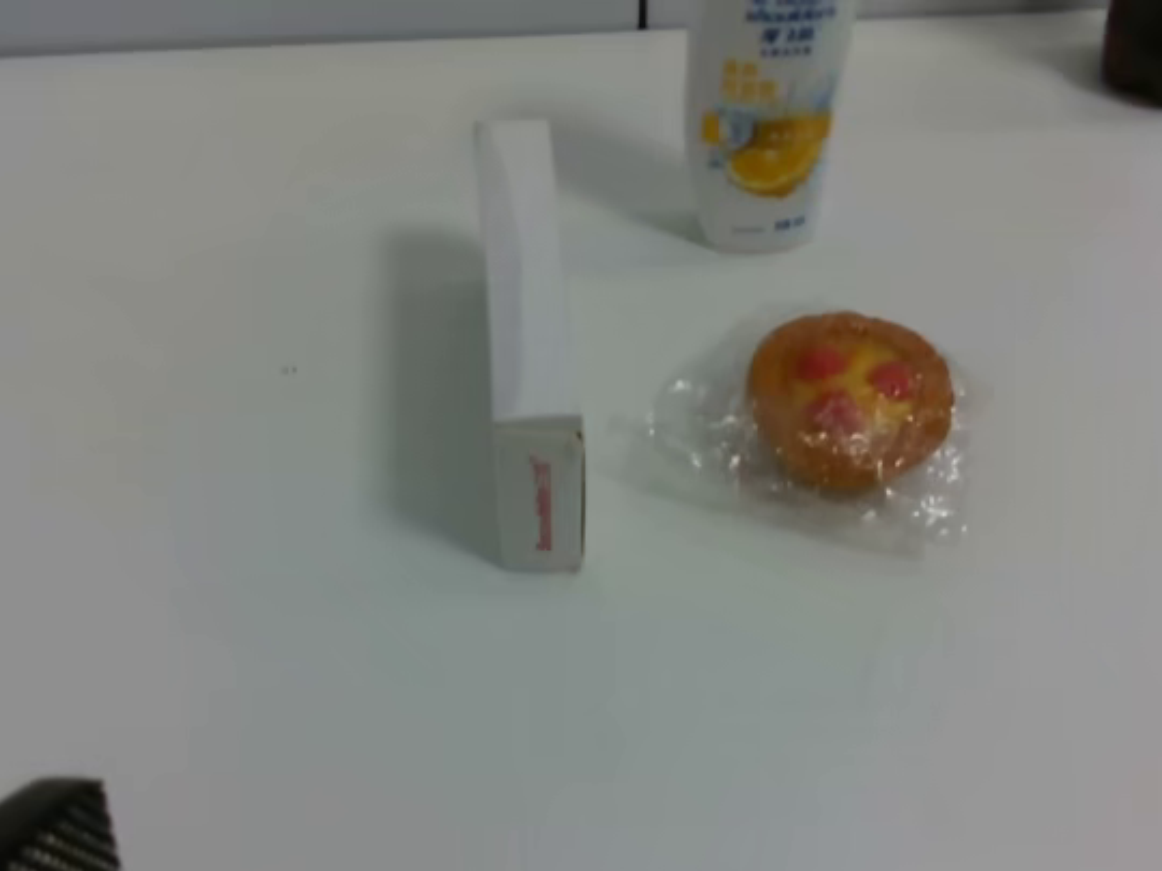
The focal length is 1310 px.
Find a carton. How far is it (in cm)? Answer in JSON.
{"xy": [526, 332], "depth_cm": 41.5}
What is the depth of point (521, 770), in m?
0.394
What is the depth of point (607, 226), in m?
0.561
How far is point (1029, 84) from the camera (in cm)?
62.8
